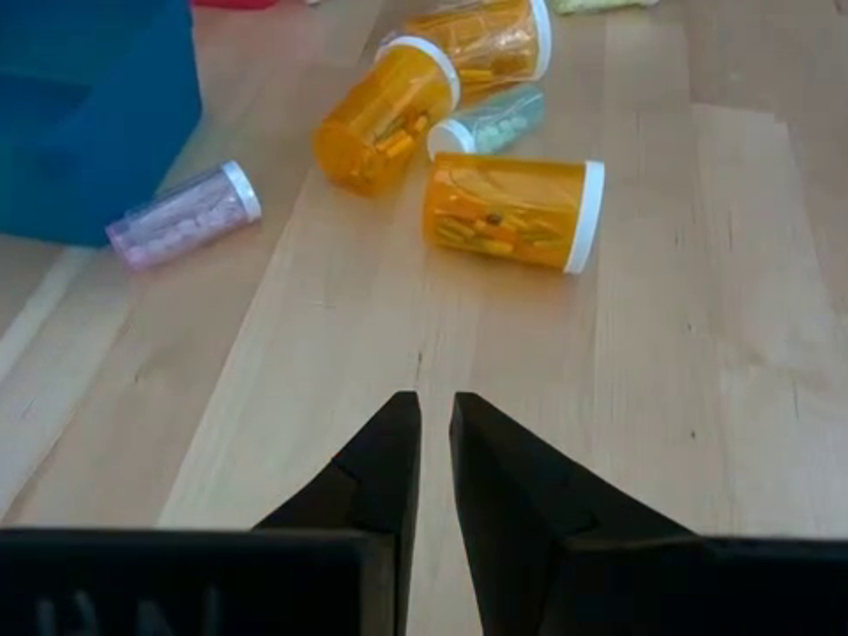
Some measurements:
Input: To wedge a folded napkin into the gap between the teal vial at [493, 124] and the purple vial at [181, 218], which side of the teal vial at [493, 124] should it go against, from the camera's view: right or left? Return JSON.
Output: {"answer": "left"}
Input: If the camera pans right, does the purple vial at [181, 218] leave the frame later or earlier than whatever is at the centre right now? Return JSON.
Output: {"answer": "earlier"}
